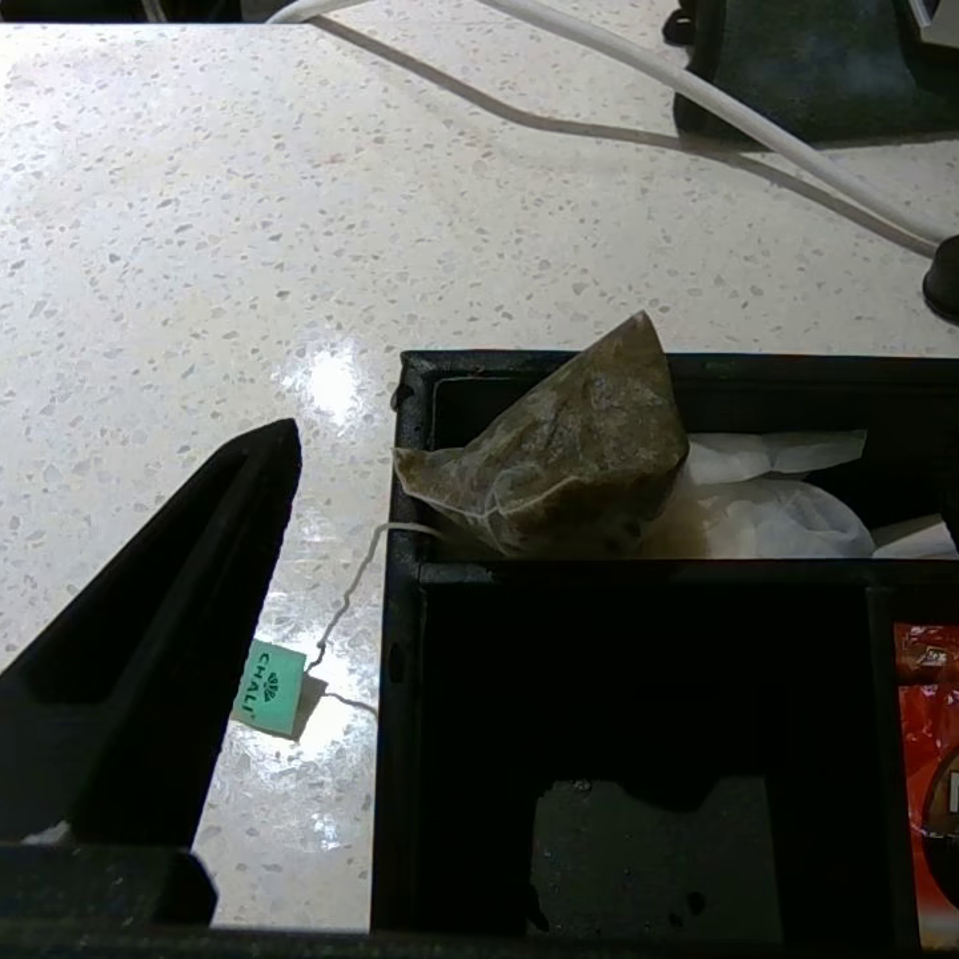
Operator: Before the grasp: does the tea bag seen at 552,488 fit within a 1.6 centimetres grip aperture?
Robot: no
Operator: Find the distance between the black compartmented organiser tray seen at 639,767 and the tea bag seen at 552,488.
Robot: 9.8 centimetres
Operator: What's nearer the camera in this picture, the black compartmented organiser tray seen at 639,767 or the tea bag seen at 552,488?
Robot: the tea bag
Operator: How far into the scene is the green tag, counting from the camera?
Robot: 20.8 centimetres
